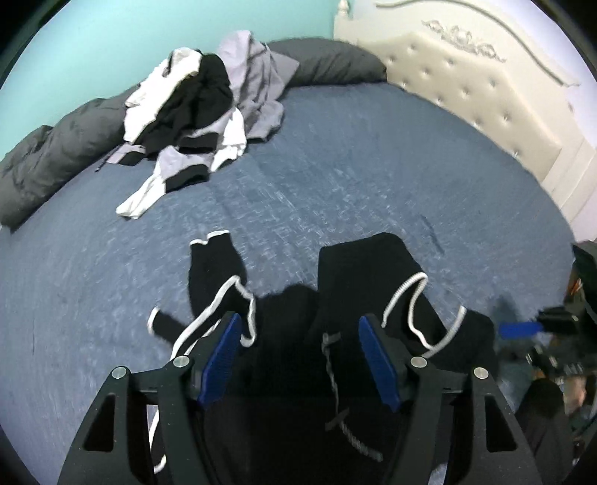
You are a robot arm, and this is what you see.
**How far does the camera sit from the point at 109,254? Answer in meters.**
0.309m.

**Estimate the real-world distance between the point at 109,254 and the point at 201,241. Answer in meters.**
About 0.192m apart.

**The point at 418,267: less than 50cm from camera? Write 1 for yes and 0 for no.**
1

